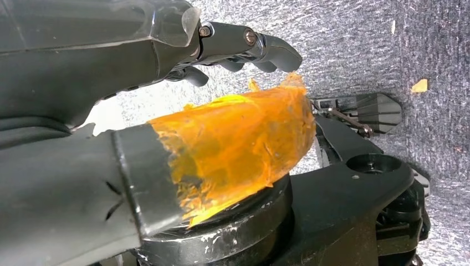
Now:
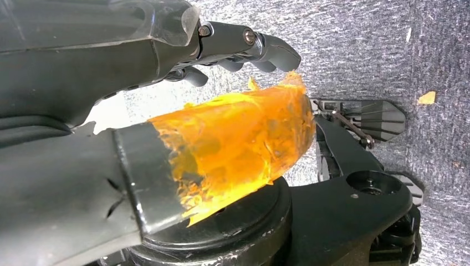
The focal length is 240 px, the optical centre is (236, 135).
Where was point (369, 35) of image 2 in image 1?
[355, 32]
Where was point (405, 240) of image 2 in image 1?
[411, 215]
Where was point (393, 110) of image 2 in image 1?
[388, 101]
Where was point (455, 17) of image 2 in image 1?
[436, 5]
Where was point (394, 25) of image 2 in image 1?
[378, 19]
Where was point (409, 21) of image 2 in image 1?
[392, 14]
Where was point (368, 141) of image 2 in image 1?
[365, 130]
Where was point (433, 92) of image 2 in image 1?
[425, 80]
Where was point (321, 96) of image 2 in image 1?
[315, 96]
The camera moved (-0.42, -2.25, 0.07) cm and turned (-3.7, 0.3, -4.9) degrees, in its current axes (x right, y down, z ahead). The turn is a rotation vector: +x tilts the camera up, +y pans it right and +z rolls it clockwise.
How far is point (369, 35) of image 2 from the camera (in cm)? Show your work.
Same point in image 1: (355, 32)
Lens distortion: small
Without the rotation = (355, 32) rotated by (3.7, -0.3, 4.9) degrees = (366, 24)
Disparity in y = 24 - 35 = -11 px
Pixels from centre = 24 - 135 = -111 px
Depth = (focal length * move down - pixels from centre * move ahead) / disparity = (240 * (-2.25) - (-111) * 0.07) / (-11) = (-540 - (-7.77)) / (-11) = -532.23 / (-11) = 48.4 cm
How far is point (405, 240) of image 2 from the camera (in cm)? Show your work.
Same point in image 1: (411, 215)
Lens distortion: small
Without the rotation = (411, 215) rotated by (3.7, -0.3, 4.9) degrees = (399, 212)
Disparity in y = 212 - 240 = -28 px
Pixels from centre = 212 - 135 = 77 px
Depth = (focal length * move down - pixels from centre * move ahead) / disparity = (240 * (-2.25) - 77 * 0.07) / (-28) = (-540 - 5.39) / (-28) = -545.39 / (-28) = 19.5 cm
